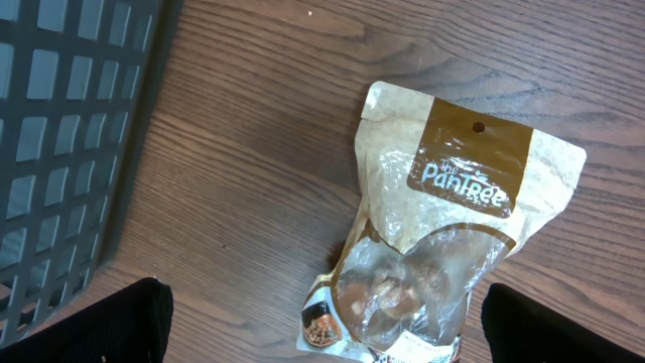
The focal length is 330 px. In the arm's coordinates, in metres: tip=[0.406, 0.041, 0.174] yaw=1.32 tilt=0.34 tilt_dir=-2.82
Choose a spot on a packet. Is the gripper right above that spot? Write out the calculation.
Packet: at (469, 176)
Going straight down, the gripper lands at: (361, 190)
Offset right in the image ≈ 0.071 m
Offset up in the image ≈ 0.017 m
Image right, in the arm's axes = (cos(yaw), sin(yaw)) = (cos(1.32), sin(1.32)) = (0.248, 0.969)
Image up, in the arm's axes = (-sin(yaw), cos(yaw)) = (-0.969, 0.248)
Move = offset right × image right + offset up × image up = 0.071 × (0.248, 0.969) + 0.017 × (-0.969, 0.248) = (0.001, 0.073) m
Target = tip + move = (0.406, 0.041) + (0.001, 0.073) = (0.407, 0.114) m
Length of the move = √(0.001² + 0.073²) = 0.073 m
Lined up (within 0.02 m)? 0.073 ≥ 0.02, so no
